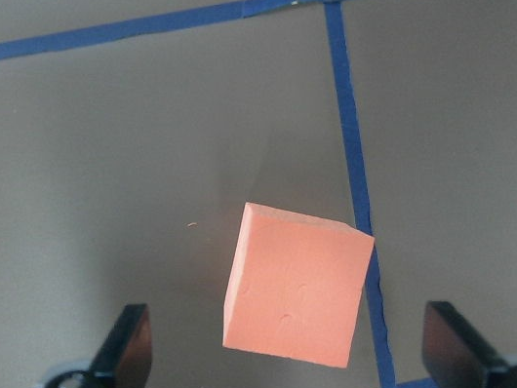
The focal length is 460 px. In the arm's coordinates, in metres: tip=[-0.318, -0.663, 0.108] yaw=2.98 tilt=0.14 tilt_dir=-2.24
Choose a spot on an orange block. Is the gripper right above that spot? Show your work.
Orange block: at (299, 265)
Spot straight below the gripper: (272, 280)
Error right in the picture ≈ 0.013 m
Error up in the picture ≈ 0.006 m
Picture right, in the arm's axes = (cos(yaw), sin(yaw)) = (cos(2.98), sin(2.98)) = (-0.987, 0.161)
Picture up, in the arm's axes = (-sin(yaw), cos(yaw)) = (-0.161, -0.987)
Move = error right * picture right + error up * picture up = 0.013 * (-0.987, 0.161) + 0.006 * (-0.161, -0.987) = (-0.014, -0.004) m
New position = tip + move = (-0.318, -0.663) + (-0.014, -0.004) = (-0.332, -0.667) m
Distance to move = sqrt((-0.014)^2 + (-0.004)^2) = 0.015 m
Lined up (within 0.02 m)? 0.015 < 0.02, so yes
